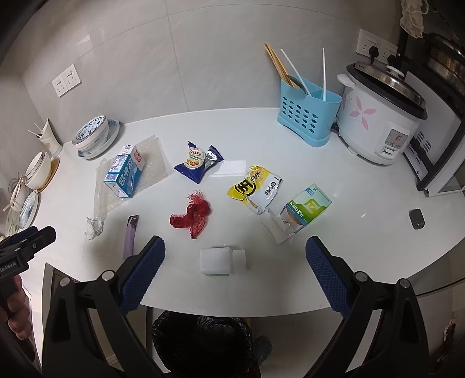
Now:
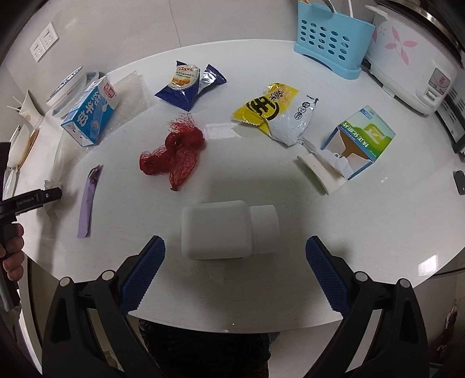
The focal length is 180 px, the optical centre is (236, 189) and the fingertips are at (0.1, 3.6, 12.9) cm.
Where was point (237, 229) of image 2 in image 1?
[225, 261]
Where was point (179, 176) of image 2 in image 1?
[195, 230]
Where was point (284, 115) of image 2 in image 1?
[259, 191]
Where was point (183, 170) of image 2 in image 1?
[197, 227]
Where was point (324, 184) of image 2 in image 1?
[275, 238]
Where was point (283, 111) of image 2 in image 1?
[258, 188]
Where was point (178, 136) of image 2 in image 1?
[194, 206]
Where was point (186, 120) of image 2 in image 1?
[198, 196]
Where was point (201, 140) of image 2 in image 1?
[208, 208]
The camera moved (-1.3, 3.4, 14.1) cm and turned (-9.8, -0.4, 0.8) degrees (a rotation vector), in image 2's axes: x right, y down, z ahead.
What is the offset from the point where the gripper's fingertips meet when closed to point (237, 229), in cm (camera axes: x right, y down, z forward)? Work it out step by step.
In image 1: (225, 261)
Lens distortion: small
Corrected for the turn = (225, 261) rotated by (9.8, 0.4, -0.8) degrees = (228, 227)
Parallax in x = 228 - 237 = -9 px, too small to triangulate
Depth by eye ~ 11.5 cm
Right of the camera = (x - centre x) * depth / focal length = (237 - 236) * 11.5 / 180 = 0.1 cm
Down from the camera = (y - centre y) * depth / focal length = (229 - 189) * 11.5 / 180 = 2.6 cm
From the fingertips = (right, down, depth) - fingertips = (0.1, 2.6, 11.5) - (0.1, 3.6, 12.9) = (0.0, -1.0, -1.4) cm
Between the fingers? maybe
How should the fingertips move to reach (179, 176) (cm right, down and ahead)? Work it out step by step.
In image 1: (195, 230)
Lens distortion: too large to triangulate
Depth by eye ~ 16.9 cm
Right of the camera ~ -5.6 cm
Down from the camera ~ -1.3 cm
From the fingertips = (right, down, depth) - fingertips = (-5.6, -1.3, 16.9) - (0.1, 3.6, 12.9) = (-5.7, -4.9, 4.0) cm
Between the fingers? no
